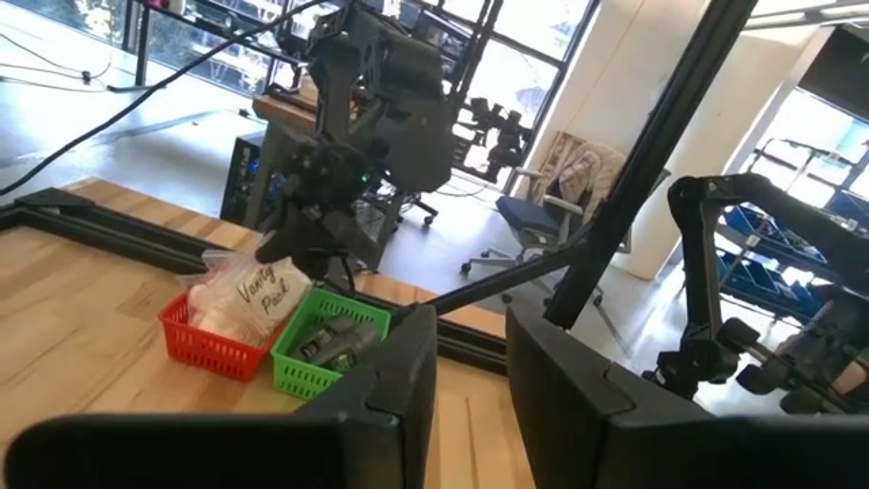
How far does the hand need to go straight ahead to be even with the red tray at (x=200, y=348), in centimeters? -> 29.1 centimeters
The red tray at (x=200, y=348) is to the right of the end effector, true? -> no
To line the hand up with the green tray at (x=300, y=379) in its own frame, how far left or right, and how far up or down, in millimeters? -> left 156 millimeters, down 233 millimeters
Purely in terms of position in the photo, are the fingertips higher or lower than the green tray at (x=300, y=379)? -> higher
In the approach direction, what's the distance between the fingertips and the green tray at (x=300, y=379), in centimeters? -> 29.2 centimeters
